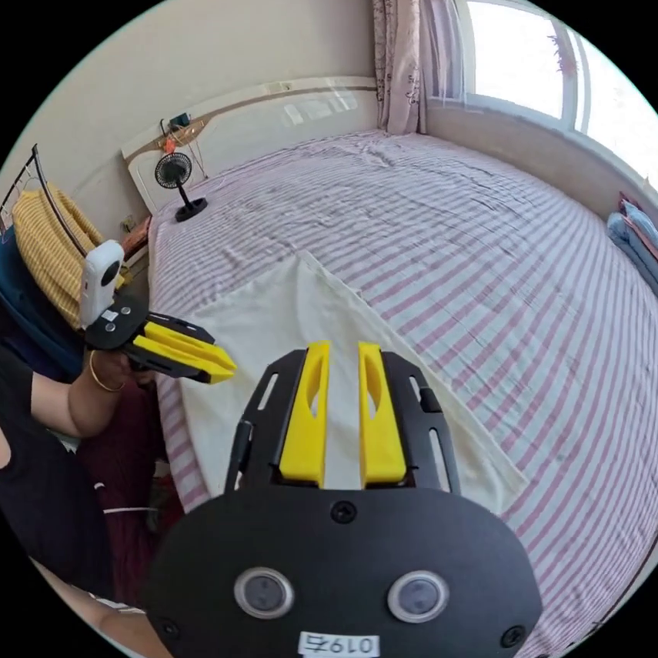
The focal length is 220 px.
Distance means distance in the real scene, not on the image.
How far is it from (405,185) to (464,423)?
2.882 ft

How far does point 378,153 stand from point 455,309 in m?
1.270

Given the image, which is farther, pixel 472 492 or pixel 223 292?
pixel 223 292

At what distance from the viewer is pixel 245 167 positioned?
1.232 m

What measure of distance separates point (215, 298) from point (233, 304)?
0.088 meters

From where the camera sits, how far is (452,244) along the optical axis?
1.560 feet

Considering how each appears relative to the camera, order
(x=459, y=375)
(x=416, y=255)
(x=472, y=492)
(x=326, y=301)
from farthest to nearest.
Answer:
(x=416, y=255) → (x=326, y=301) → (x=459, y=375) → (x=472, y=492)

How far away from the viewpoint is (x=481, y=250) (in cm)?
44.8

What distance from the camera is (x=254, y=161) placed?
127.0cm

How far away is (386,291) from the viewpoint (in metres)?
0.407

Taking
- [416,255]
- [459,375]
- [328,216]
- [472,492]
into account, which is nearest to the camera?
[472,492]

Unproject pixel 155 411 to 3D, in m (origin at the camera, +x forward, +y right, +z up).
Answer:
(0.395, -0.418, -0.184)

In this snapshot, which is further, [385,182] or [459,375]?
[385,182]

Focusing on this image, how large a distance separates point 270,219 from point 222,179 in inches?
37.07

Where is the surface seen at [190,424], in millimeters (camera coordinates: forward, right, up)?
(291, -229, -150)

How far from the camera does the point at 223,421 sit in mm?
294

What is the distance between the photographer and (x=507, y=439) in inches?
8.61

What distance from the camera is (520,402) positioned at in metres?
0.243

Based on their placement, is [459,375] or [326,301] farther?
[326,301]

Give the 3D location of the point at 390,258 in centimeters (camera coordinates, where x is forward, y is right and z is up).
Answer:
(46.6, 13.8, 16.2)

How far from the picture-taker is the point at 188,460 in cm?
26.9

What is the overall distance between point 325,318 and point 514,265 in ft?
1.600

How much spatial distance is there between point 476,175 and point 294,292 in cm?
111.3
